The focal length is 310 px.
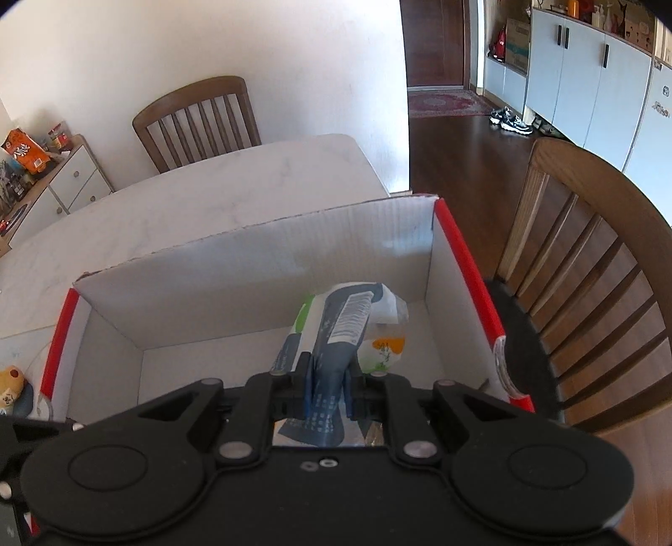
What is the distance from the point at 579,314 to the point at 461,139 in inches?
55.92

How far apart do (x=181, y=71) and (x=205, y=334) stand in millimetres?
1042

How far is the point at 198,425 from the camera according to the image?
0.06 meters

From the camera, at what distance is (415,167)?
5.376 feet

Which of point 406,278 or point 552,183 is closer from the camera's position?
point 406,278

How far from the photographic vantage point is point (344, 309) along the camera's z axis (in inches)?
5.46

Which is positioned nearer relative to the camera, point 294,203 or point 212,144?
point 294,203

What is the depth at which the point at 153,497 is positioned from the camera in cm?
3.8

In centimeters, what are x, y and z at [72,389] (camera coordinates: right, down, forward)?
(-18.5, 7.3, 15.8)

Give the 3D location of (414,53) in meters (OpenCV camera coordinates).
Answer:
(0.722, -2.000, 2.055)

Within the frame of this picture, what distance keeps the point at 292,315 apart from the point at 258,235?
8.6cm

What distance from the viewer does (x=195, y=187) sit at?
429 mm

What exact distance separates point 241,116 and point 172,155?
1.054 ft

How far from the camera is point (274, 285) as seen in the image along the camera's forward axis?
220mm

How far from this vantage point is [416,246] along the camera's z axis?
200 mm

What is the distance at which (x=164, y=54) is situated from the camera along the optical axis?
72.9 cm

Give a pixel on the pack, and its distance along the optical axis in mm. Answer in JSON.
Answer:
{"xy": [348, 318], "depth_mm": 135}

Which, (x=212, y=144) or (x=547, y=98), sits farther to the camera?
(x=547, y=98)

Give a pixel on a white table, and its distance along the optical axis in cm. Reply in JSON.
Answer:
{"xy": [209, 201], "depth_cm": 39.7}
